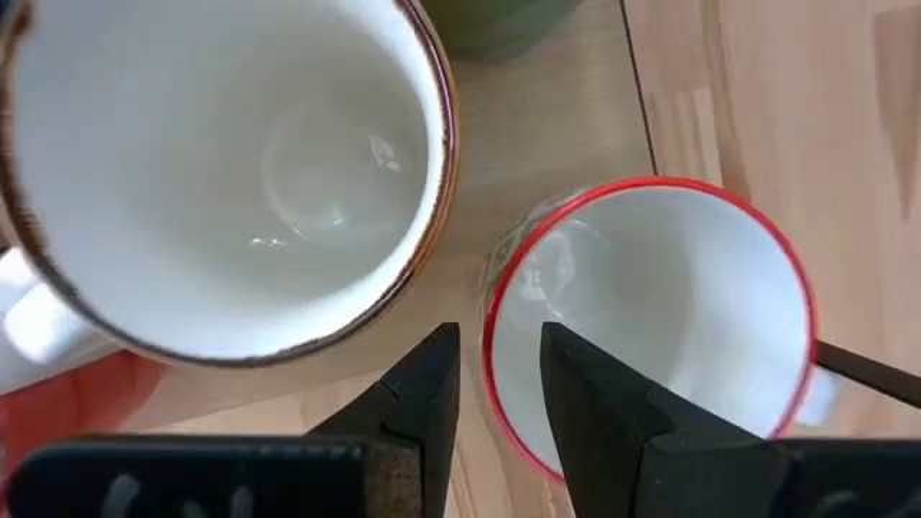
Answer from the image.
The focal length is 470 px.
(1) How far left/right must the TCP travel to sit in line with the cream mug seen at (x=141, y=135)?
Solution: 92 millimetres to the left
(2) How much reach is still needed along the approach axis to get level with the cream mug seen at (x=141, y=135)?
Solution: Roughly 25 millimetres
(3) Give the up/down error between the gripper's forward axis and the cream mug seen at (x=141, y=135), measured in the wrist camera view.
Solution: 46 millimetres up
